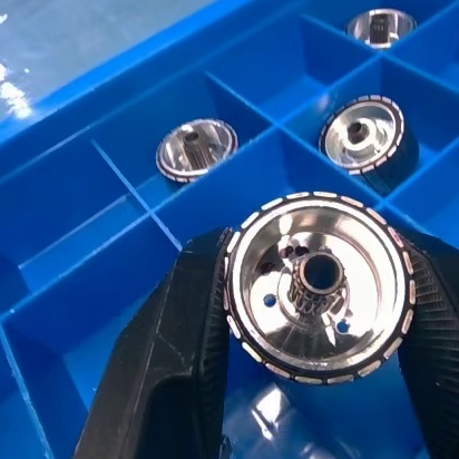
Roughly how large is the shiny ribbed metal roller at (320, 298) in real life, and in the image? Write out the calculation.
True size ≈ 3.5 cm
Opposite edges: (318, 384), (323, 193)
Size in the image = √((323 - 318)² + (384 - 193)²) = 191 px
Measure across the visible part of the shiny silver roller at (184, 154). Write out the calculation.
True size ≈ 3.3 cm
Opposite edges: (160, 172), (227, 124)
Size in the image = √((227 - 160)² + (172 - 124)²) = 82 px
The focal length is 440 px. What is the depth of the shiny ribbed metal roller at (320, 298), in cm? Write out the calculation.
Distance from the camera = focal length · true size / size in the image = 440 · 3.5 / 191 = 8.1 cm
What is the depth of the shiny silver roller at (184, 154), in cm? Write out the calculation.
Distance from the camera = focal length · true size / size in the image = 440 · 3.3 / 82 = 17.7 cm
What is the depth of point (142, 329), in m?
0.067
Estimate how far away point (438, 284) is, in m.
0.073
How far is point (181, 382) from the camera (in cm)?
6.0
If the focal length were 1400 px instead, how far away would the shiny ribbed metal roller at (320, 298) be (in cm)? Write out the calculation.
Distance from the camera = focal length · true size / size in the image = 1400 · 3.5 / 191 = 25.7 cm
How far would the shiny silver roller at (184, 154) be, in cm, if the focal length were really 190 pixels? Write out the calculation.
Distance from the camera = focal length · true size / size in the image = 190 · 3.3 / 82 = 7.6 cm
